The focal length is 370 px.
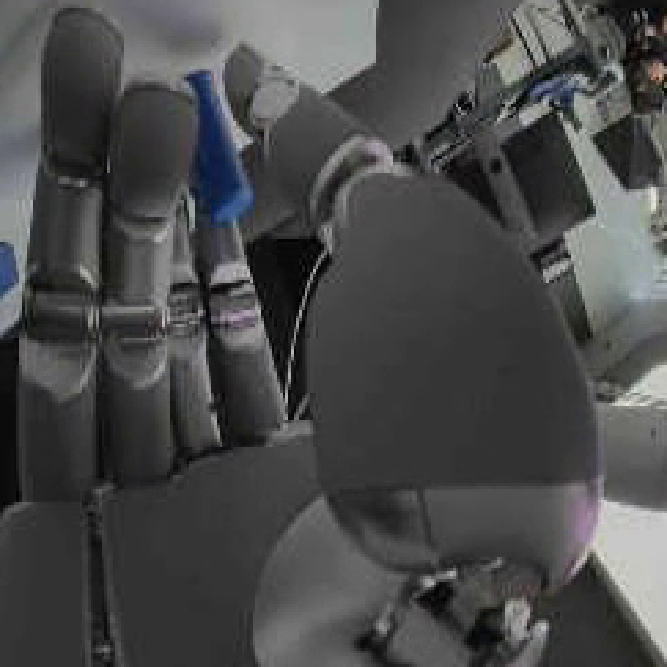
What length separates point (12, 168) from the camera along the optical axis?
0.094m

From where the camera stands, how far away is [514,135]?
1.002 m

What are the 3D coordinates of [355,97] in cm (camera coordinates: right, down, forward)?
(1.9, -13.9, 25.1)

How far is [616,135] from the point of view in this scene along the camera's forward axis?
82.44 inches

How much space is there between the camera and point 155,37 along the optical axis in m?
0.087

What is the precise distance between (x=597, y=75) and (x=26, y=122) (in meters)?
1.219

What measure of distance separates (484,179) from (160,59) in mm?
1133

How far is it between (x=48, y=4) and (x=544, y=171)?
1.220 meters

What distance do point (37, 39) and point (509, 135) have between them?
122.2 centimetres

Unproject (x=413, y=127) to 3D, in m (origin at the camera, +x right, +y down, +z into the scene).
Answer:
(0.111, -0.215, 0.455)

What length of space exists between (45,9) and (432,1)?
194mm

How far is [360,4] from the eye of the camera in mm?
134

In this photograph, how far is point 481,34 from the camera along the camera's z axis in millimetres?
253

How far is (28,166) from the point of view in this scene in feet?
0.326

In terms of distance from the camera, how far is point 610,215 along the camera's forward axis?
9.077 feet

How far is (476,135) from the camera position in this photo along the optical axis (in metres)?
1.017

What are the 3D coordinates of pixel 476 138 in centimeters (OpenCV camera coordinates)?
(45.0, -45.5, 101.9)
